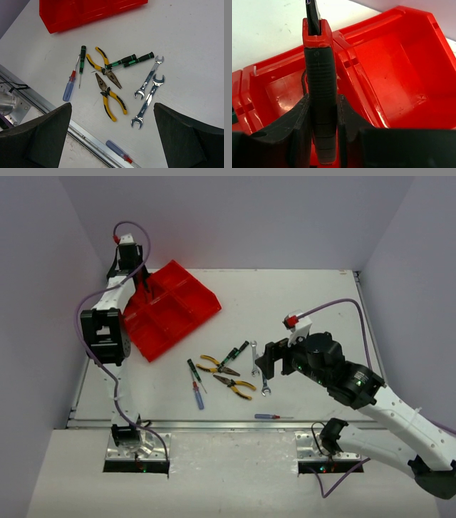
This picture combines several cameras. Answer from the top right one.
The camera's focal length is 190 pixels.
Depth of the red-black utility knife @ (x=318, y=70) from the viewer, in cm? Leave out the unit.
10.7

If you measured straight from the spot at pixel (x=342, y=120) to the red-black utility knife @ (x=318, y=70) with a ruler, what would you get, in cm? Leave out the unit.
3.2

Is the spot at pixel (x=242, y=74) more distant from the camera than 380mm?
no

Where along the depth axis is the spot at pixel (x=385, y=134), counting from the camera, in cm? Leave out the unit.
3.5

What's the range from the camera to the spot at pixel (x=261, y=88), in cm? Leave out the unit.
23.9

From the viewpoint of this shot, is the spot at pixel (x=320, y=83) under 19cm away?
yes

